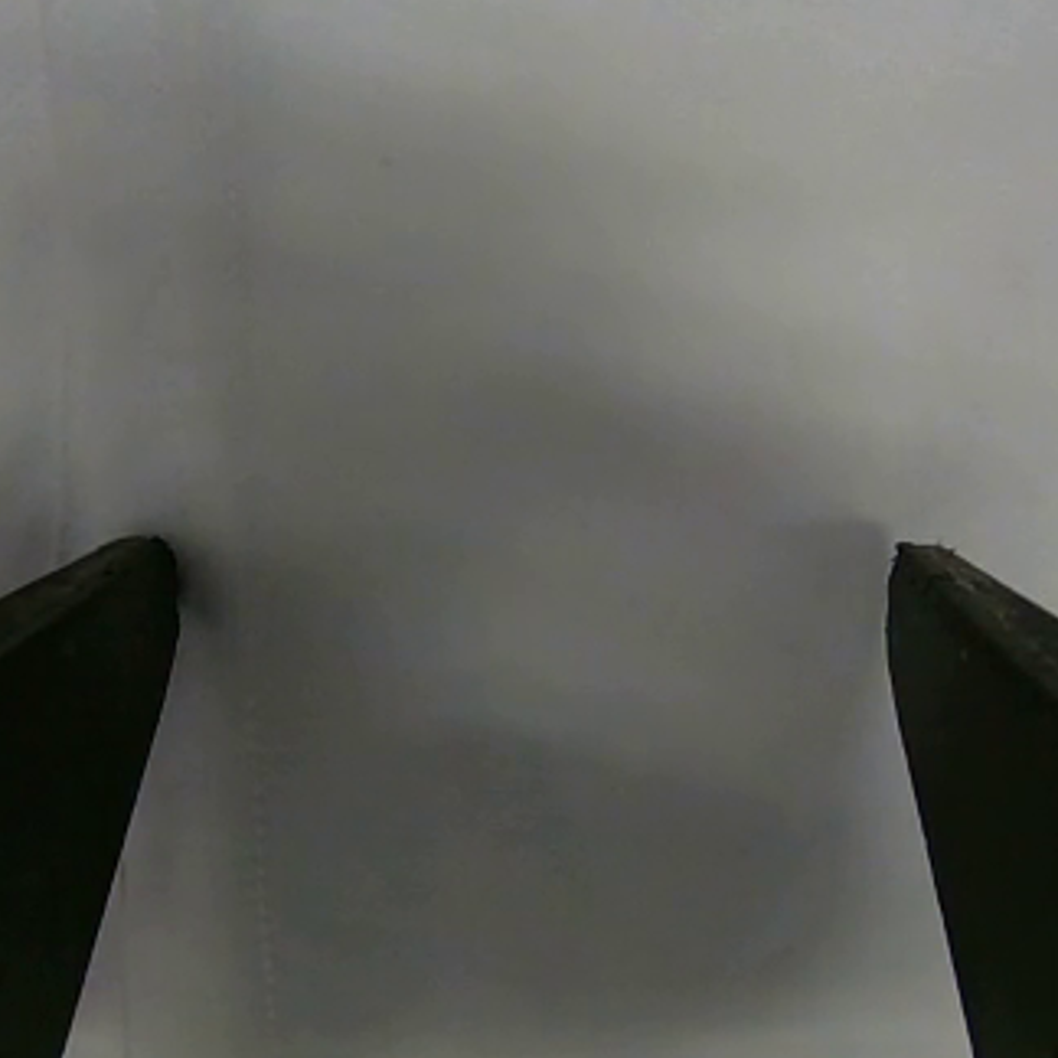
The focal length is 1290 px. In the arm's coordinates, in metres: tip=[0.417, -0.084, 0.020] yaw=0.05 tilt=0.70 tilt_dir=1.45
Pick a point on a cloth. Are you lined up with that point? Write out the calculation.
Cloth: at (648, 122)
Spot straight below the gripper: (517, 550)
Gap right in the picture: about 0.016 m
Gap up in the picture: about 0.051 m
Picture right, in the arm's axes = (cos(yaw), sin(yaw)) = (cos(0.05), sin(0.05)) = (0.999, 0.050)
Picture up, in the arm's axes = (-sin(yaw), cos(yaw)) = (-0.050, 0.999)
Move = gap right * picture right + gap up * picture up = 0.016 * (0.999, 0.050) + 0.051 * (-0.050, 0.999) = (0.013, 0.052) m
Target = tip + move = (0.417, -0.084) + (0.013, 0.052) = (0.430, -0.032) m
Distance to move = sqrt(0.013^2 + 0.052^2) = 0.054 m
Lined up (within 0.02 m)? 0.054 >= 0.02, so no
